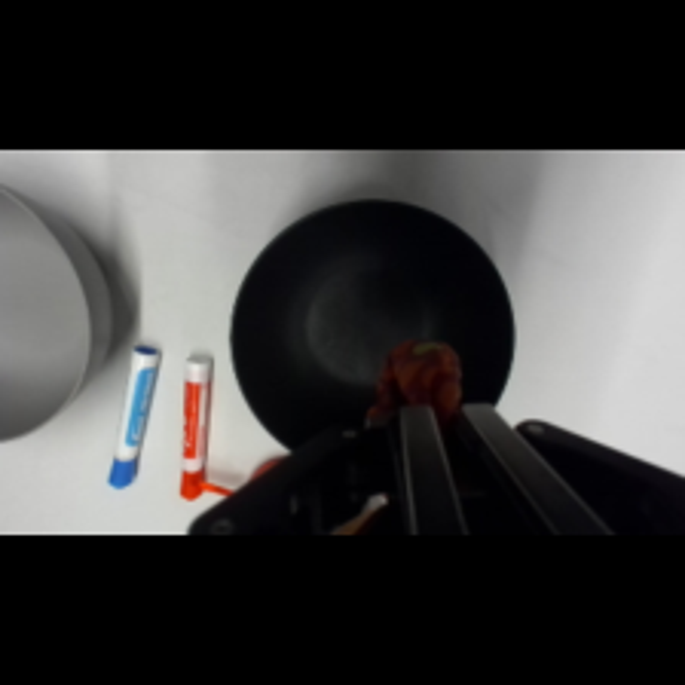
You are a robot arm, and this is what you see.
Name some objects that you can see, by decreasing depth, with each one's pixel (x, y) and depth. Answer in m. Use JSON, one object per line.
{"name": "gray bowl", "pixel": [56, 319], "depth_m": 0.287}
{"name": "black bowl", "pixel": [319, 313], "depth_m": 0.283}
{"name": "red marker", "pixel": [200, 371], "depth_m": 0.282}
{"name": "blue marker", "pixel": [145, 362], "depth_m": 0.280}

